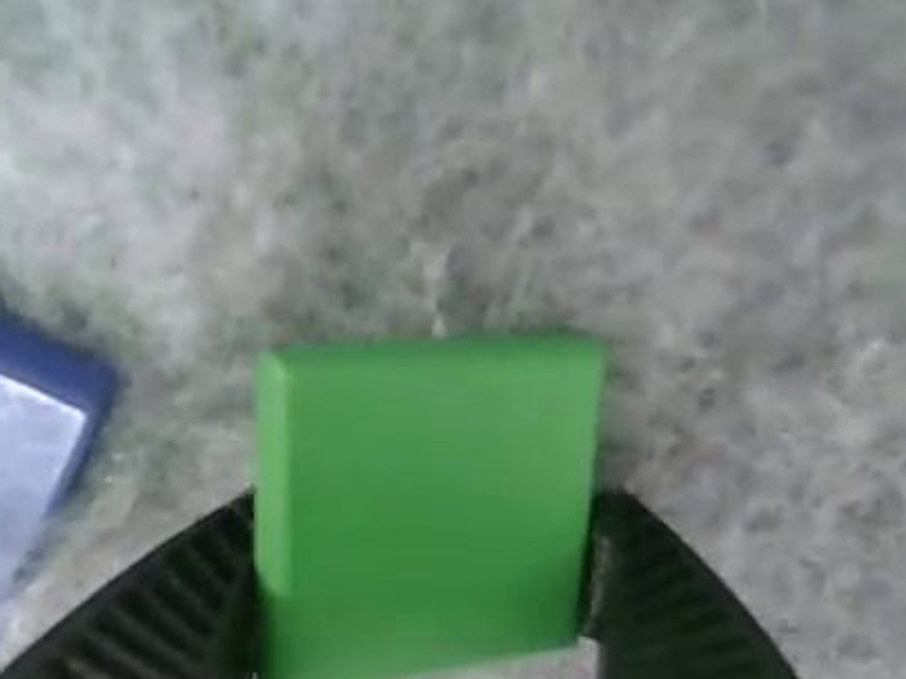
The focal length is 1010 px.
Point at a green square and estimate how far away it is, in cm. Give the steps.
Pixel: (428, 464)
Edge pixels: (257, 520), (587, 511)
Apparent span = √((587 − 257)² + (520 − 511)²) = 330 px
Physical span ≈ 3.5 cm
Depth = focal length × physical span / apparent span = 1010 × 3.5 / 330 = 10.7 cm
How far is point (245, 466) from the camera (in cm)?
12.2
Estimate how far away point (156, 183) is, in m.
0.105
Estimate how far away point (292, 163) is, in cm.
10.2
